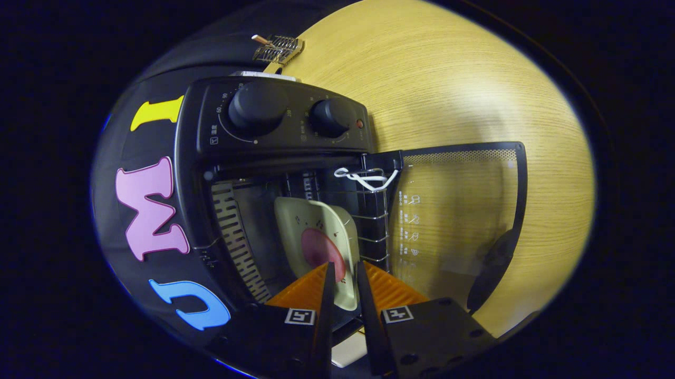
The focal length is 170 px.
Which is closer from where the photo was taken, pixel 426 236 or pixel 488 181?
pixel 488 181

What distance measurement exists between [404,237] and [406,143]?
0.13 meters

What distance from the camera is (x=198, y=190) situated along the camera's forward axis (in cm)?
7.0

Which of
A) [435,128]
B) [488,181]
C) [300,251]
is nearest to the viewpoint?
[488,181]

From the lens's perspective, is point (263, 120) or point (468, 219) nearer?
point (263, 120)

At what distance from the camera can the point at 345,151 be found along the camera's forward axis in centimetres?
14.4

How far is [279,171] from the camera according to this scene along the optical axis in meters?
0.11

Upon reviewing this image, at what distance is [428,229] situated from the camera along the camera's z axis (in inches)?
6.89

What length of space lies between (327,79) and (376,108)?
11.5cm

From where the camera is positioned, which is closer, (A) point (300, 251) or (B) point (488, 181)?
(B) point (488, 181)

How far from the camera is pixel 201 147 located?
6.4 centimetres

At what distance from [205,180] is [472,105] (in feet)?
0.75

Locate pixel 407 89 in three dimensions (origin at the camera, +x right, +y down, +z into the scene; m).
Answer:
(0.075, -0.140, 0.151)

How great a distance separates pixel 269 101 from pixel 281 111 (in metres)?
0.01

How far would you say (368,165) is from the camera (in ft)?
0.54

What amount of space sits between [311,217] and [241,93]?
15.4cm

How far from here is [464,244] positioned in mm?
148

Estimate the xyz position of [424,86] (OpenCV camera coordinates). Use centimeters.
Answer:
(9.1, -14.0, 13.6)

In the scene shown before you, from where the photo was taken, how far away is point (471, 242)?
14.3 centimetres

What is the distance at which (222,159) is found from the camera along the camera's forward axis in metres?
0.08

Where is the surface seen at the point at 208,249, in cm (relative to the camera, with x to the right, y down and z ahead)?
(-7.8, 3.6, 7.4)

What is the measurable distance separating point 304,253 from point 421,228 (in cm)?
15.5

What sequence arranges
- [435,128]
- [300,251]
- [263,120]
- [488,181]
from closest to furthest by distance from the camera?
[263,120], [488,181], [435,128], [300,251]
